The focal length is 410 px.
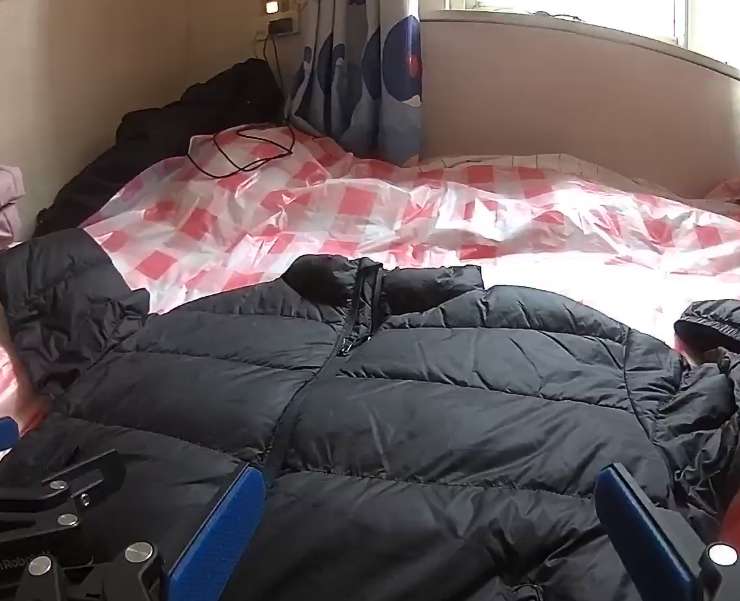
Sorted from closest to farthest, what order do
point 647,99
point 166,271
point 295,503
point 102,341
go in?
point 295,503
point 102,341
point 166,271
point 647,99

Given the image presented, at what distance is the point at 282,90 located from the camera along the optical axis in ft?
3.08

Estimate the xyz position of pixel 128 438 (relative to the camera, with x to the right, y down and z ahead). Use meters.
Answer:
(-0.171, 0.088, 0.236)

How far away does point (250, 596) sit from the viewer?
146 millimetres

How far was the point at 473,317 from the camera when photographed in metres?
0.38

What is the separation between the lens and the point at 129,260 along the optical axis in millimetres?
588

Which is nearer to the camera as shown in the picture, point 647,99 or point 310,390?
point 310,390

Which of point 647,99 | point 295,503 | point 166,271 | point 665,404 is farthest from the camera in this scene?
point 647,99

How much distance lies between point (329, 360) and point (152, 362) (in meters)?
0.16

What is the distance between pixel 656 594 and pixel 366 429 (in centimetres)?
19.2

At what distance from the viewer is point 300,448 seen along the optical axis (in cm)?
23.0

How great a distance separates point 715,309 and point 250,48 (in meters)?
1.20

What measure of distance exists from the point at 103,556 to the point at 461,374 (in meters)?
0.27

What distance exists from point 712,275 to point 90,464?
76.0cm

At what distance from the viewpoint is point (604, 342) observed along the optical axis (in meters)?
0.32

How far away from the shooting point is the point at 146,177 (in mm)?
696

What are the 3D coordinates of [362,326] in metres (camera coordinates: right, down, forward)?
(-0.008, 0.026, 0.413)

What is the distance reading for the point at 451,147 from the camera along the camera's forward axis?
965mm

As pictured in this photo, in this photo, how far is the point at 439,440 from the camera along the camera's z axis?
0.710ft

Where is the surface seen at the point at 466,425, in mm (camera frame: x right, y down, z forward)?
(55, 72, 224)

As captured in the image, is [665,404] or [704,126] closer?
[665,404]

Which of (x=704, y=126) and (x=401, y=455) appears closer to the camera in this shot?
(x=401, y=455)

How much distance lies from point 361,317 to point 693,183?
3.372ft
